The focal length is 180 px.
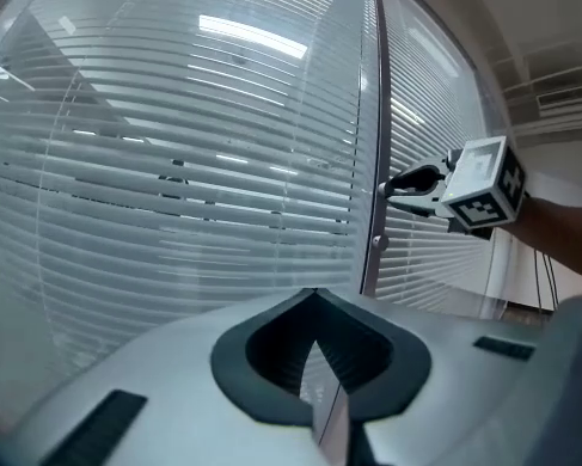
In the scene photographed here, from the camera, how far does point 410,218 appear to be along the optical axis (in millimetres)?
353

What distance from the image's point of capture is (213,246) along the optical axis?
23.5cm

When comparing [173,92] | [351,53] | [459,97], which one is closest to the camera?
[173,92]

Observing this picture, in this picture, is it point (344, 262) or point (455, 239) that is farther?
point (455, 239)

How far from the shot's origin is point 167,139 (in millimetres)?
193

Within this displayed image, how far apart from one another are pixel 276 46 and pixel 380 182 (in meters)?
0.308

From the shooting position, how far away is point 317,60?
0.231 meters

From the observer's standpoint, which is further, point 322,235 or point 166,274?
point 322,235

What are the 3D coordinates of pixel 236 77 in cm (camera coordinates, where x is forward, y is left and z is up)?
(20.2, 8.8, 22.2)

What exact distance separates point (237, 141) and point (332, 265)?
0.795 feet

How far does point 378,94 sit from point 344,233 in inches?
11.77

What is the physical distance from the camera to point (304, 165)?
258mm

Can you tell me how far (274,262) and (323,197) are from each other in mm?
124

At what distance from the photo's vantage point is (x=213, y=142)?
0.213 meters

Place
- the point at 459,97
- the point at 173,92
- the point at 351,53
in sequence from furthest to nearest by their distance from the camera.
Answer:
1. the point at 459,97
2. the point at 351,53
3. the point at 173,92

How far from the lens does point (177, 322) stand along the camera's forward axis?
0.752 feet

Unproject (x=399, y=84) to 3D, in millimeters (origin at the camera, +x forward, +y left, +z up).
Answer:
(293, -254, 351)

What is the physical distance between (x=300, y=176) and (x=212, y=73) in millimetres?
204

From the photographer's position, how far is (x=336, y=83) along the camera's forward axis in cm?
25.0

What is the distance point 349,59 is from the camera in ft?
0.813

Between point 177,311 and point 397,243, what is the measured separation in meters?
0.407

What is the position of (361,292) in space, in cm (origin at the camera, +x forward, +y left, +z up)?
(32.3, -13.0, -11.5)
